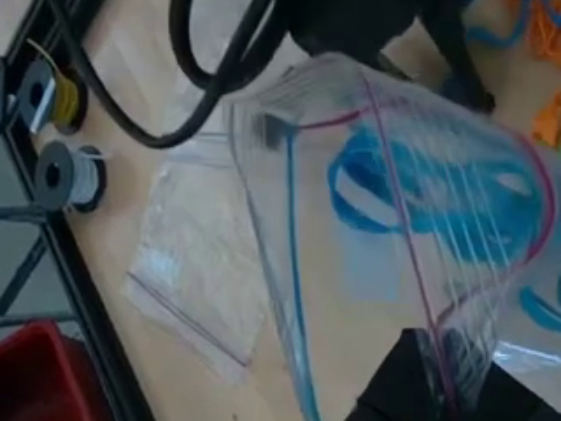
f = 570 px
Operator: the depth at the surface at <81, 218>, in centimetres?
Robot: 62.4 cm
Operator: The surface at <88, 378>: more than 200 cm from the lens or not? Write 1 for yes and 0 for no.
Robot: 0
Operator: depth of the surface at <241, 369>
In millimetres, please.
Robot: 455 mm
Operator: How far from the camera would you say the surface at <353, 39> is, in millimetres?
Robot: 262 mm
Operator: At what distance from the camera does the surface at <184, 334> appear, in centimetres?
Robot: 50.1 cm
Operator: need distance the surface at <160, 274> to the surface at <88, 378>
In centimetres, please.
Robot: 90.4 cm
